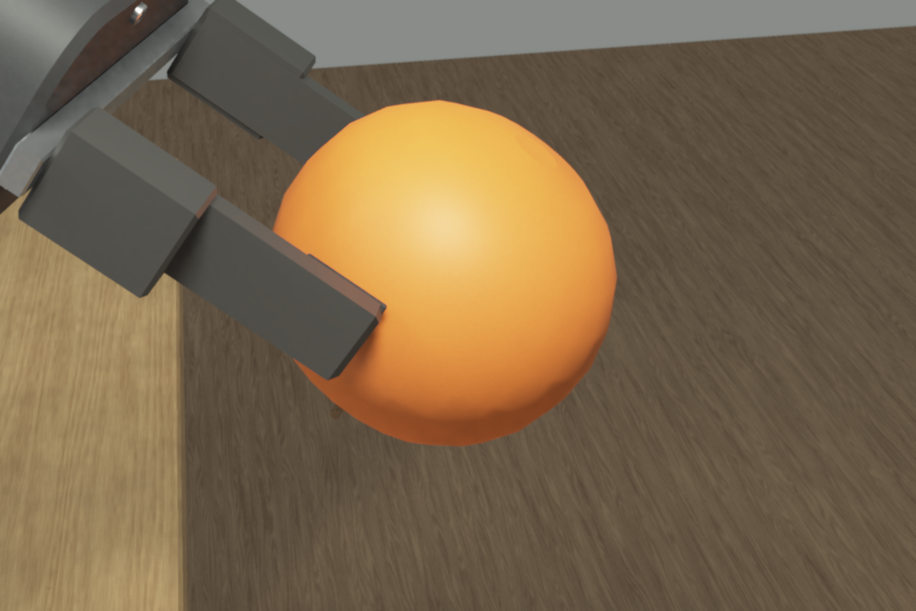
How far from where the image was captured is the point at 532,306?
0.323m

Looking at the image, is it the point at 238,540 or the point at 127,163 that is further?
the point at 238,540

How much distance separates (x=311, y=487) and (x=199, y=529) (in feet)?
0.655

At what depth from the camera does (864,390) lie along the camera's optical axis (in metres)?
2.709

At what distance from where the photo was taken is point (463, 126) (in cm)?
33.5

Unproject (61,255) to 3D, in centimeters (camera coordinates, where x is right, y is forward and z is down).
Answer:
(-27.8, 106.5, -3.5)

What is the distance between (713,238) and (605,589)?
128.4cm

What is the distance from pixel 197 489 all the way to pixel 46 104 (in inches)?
87.85

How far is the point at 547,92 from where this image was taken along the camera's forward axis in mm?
4222

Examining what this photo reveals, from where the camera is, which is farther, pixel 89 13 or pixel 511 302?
pixel 511 302

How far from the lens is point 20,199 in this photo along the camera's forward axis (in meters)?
1.160

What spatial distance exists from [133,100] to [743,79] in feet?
5.614

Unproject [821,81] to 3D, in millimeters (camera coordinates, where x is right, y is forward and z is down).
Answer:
(1021, 4262, -629)

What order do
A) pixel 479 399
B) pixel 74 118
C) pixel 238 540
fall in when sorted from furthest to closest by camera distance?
pixel 238 540, pixel 479 399, pixel 74 118

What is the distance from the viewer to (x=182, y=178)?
301 mm

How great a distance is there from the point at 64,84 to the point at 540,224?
102mm

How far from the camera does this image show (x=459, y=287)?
0.317 m

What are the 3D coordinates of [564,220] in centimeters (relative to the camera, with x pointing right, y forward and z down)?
(2.3, 33.1, -1.9)

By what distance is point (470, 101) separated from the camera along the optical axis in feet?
13.664

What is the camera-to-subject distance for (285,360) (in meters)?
2.854

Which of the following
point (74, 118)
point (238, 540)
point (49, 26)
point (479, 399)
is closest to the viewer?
point (49, 26)

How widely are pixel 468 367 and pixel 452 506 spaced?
2.110 meters
